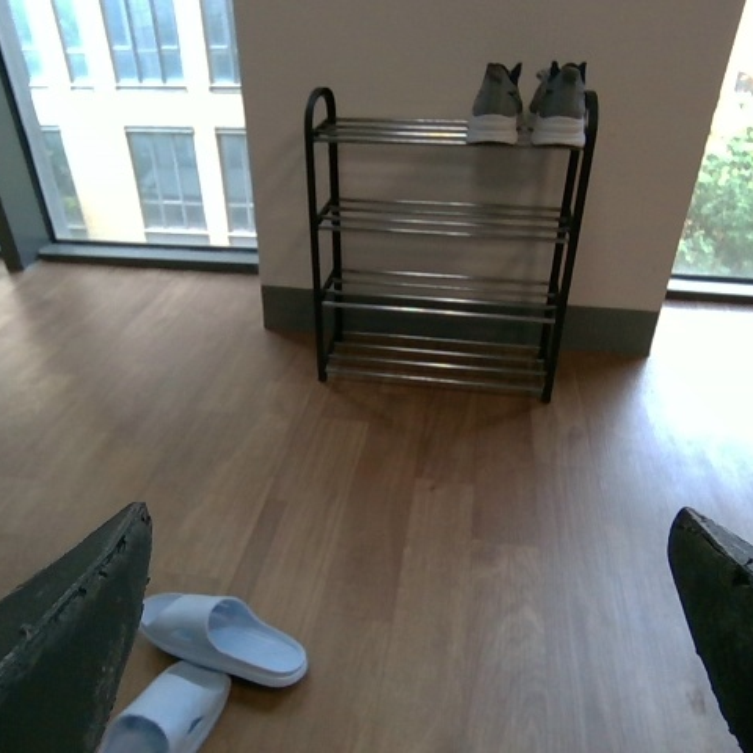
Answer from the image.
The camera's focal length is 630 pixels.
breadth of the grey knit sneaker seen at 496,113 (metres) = 0.08
